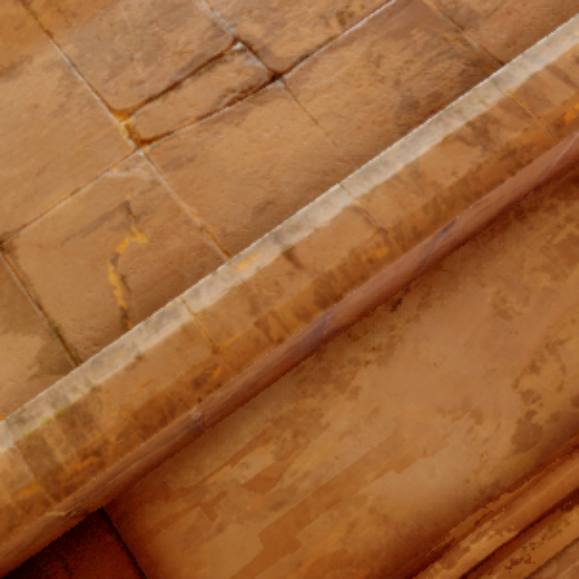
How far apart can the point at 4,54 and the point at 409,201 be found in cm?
185

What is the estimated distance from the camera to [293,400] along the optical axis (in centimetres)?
294

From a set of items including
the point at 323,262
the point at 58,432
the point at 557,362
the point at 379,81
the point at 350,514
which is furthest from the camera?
the point at 557,362

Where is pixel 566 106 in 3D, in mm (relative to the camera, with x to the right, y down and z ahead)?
(945, -631, 2412)

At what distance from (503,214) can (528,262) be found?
0.26 m

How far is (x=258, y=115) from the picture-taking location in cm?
253

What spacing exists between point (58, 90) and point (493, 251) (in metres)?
2.19

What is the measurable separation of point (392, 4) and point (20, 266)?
1857 millimetres

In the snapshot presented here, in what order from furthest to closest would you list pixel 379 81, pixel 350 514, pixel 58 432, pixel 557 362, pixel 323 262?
1. pixel 557 362
2. pixel 350 514
3. pixel 379 81
4. pixel 323 262
5. pixel 58 432

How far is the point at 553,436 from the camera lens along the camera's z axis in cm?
293

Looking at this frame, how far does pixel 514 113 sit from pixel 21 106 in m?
1.93

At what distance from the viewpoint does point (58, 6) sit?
2.70 meters

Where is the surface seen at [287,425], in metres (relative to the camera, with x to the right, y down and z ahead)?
(-0.03, 0.65, 2.89)

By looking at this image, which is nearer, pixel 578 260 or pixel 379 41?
pixel 379 41

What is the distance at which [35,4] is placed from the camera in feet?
8.87

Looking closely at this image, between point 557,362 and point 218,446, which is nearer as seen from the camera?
point 218,446

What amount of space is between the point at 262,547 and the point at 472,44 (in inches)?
89.6

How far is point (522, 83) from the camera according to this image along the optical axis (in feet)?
7.99

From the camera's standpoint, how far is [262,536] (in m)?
2.71

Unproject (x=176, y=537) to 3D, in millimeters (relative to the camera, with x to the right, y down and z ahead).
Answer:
(-527, 1150, 2687)

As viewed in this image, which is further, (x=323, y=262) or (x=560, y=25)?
(x=560, y=25)

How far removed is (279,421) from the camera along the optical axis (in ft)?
9.51

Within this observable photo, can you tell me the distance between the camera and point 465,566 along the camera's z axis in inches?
99.3
